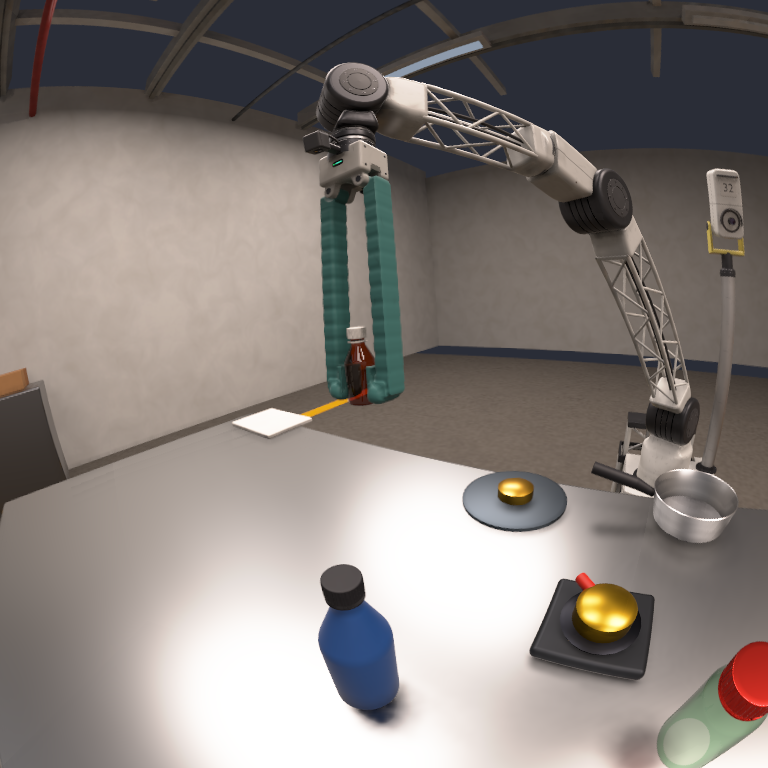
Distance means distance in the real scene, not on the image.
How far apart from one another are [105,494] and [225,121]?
5.06m

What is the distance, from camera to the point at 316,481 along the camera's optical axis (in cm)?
74.0

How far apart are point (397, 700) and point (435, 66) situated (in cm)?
498.5

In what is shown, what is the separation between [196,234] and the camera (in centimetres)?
361.6

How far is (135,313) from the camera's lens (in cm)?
316.2

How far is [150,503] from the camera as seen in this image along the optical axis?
64.2 centimetres

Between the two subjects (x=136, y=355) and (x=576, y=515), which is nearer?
(x=576, y=515)

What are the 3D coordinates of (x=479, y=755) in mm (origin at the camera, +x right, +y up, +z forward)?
(85, -332, 177)

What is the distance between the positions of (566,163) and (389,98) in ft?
1.08

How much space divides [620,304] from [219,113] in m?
5.28

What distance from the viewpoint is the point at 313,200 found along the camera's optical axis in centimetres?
500.7

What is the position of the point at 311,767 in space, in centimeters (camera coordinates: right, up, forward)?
(-6.5, -34.6, 17.4)

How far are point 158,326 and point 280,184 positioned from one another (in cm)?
274.2

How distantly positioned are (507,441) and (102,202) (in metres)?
4.80

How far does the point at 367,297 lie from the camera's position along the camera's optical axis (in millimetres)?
6267

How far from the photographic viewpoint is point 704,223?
13.508 ft

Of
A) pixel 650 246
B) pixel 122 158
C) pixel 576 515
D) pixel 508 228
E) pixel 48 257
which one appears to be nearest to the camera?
pixel 576 515

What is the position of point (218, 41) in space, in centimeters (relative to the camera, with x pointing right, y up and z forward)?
(-176.9, 366.1, 214.9)

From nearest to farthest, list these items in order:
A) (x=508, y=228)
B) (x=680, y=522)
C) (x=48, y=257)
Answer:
(x=680, y=522), (x=48, y=257), (x=508, y=228)

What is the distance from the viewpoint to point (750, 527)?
0.33 metres

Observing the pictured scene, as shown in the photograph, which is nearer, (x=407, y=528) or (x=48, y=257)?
(x=407, y=528)

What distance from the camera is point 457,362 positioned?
20.501 feet

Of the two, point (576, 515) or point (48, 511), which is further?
point (48, 511)
